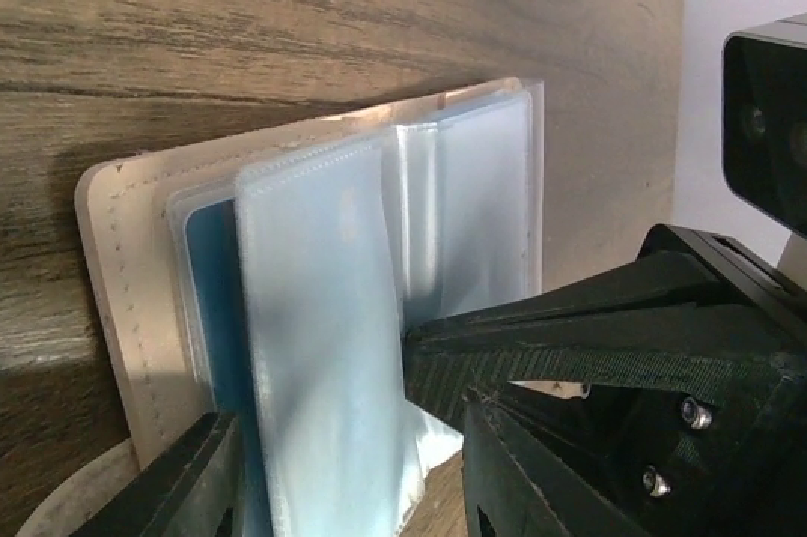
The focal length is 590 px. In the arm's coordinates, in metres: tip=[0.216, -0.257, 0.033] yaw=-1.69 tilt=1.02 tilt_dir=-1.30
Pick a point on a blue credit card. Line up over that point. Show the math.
Blue credit card: at (213, 301)
Where the gripper would land: (296, 428)
Offset right in the image: about -0.013 m
Offset up in the image: about 0.025 m
Image right, in the arm's axes = (cos(yaw), sin(yaw)) = (cos(-1.69), sin(-1.69)) = (-0.119, -0.993)
Image up, in the arm's axes = (-sin(yaw), cos(yaw)) = (0.993, -0.119)
Move = offset right * image right + offset up * image up = -0.013 * (-0.119, -0.993) + 0.025 * (0.993, -0.119) = (0.026, 0.010) m
New position = tip + move = (0.216, -0.257) + (0.026, 0.010) = (0.242, -0.247) m
Length of the move = sqrt(0.026^2 + 0.010^2) = 0.028 m
Lined up before moving (within 0.02 m)? 0.028 >= 0.02, so no
